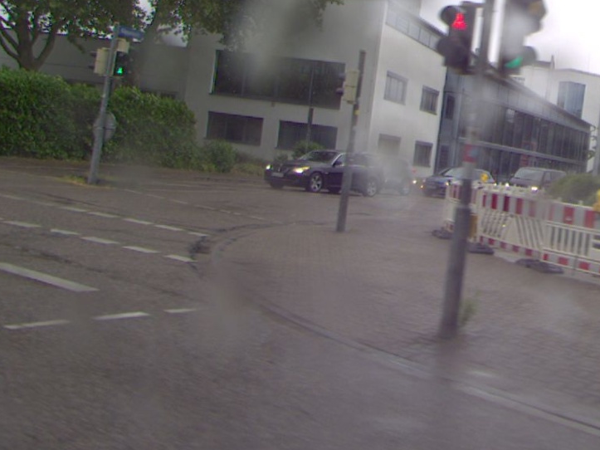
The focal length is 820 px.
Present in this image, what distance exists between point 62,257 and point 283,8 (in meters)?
22.9

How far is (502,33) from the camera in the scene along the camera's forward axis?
6750mm

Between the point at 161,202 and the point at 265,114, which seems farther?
the point at 265,114

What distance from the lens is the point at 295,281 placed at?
9.80 meters

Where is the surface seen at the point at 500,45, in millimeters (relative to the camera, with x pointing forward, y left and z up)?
(6644, -1657, 1445)

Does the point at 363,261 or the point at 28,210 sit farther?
the point at 28,210

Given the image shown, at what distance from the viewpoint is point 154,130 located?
3082 centimetres

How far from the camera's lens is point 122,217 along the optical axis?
14.4 m

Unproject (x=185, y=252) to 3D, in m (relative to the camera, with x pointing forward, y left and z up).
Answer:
(11.36, 1.42, -0.33)

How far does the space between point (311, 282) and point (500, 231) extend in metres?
4.90

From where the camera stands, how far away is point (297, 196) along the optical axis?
81.2ft

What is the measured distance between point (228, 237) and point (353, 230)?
3.55 meters

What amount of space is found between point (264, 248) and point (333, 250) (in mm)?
1062

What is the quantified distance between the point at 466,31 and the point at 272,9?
26469mm

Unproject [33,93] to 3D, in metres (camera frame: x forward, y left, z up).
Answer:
(27.22, 7.84, 3.92)

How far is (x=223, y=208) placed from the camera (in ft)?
60.0

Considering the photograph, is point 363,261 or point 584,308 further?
point 363,261

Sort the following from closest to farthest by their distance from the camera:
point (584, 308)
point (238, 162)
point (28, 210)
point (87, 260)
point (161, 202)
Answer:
point (584, 308)
point (87, 260)
point (28, 210)
point (161, 202)
point (238, 162)

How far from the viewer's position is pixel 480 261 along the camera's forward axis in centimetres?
1262

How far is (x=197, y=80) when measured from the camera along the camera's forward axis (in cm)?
4821

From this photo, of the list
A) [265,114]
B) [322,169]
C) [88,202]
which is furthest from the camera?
[265,114]

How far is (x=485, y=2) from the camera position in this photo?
689 centimetres

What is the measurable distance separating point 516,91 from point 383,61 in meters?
37.2
